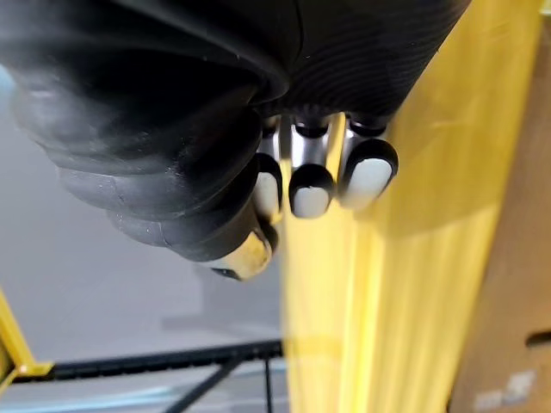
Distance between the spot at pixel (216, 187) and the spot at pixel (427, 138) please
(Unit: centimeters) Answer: about 13.4 cm
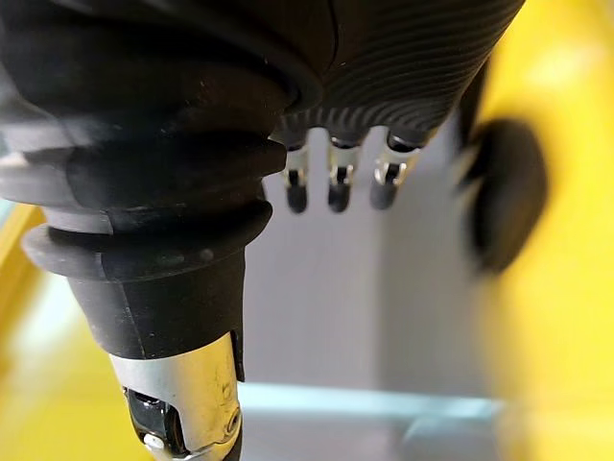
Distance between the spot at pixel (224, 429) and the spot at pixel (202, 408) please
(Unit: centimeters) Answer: about 1.3 cm
